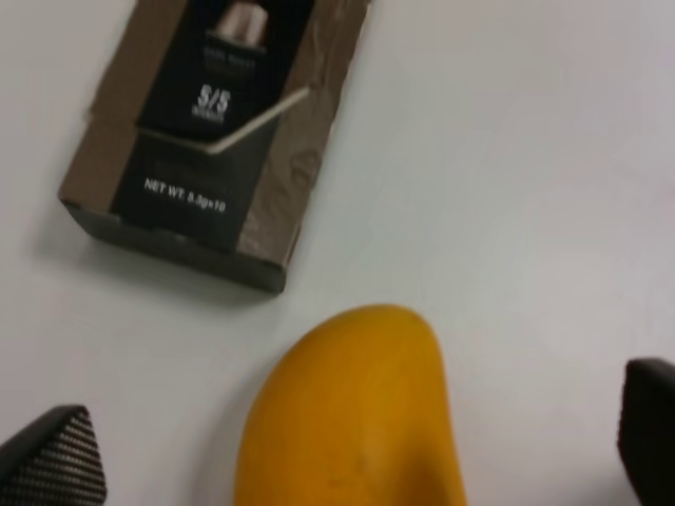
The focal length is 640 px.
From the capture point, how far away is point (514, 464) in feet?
0.659

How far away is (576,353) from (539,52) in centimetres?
11.6

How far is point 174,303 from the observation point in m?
0.204

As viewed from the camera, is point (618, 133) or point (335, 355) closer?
point (335, 355)

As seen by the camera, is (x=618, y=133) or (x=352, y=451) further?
(x=618, y=133)

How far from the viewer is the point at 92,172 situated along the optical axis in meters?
0.175

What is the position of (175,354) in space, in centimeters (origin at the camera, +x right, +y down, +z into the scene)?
(-5.0, 3.3, 20.0)

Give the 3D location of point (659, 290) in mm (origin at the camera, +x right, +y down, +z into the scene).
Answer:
(113, 15, 226)

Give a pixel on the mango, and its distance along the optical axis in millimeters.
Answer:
(352, 412), 138 millimeters

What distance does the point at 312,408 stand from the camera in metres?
0.140

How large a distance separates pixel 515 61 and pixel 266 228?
0.430 ft

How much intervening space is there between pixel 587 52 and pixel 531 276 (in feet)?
0.316

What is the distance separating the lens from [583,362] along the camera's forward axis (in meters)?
0.216

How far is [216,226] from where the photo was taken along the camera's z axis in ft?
0.571

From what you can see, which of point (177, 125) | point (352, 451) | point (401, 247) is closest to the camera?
point (352, 451)

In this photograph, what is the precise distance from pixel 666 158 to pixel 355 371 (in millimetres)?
166

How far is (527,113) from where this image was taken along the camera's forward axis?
241 mm

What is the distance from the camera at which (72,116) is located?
22.1 centimetres
